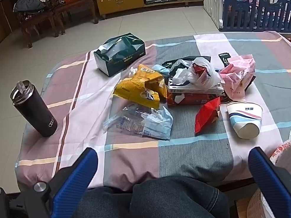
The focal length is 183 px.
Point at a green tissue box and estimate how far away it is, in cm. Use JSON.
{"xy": [120, 54], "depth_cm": 55.4}
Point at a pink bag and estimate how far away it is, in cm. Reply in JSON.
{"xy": [239, 76], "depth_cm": 43.3}
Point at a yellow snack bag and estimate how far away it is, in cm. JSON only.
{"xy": [139, 86], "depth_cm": 40.7}
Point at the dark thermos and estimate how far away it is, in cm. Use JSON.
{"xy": [34, 109], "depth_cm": 35.1}
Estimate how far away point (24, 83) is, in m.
0.34
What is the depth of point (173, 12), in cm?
222.2
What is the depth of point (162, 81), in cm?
46.8
